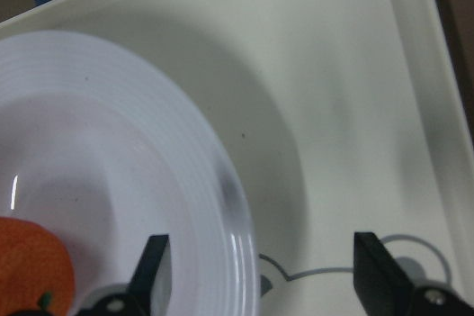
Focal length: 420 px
end effector aim correction toward the orange at (0, 263) - Left 4.6 inches / down 0.8 inches
wrist-cam gripper alignment to the plate at (68, 136) - Left 4.0 inches / up 1.2 inches
the orange at (0, 263) approach-axis distance ahead of gripper - 1.1 inches
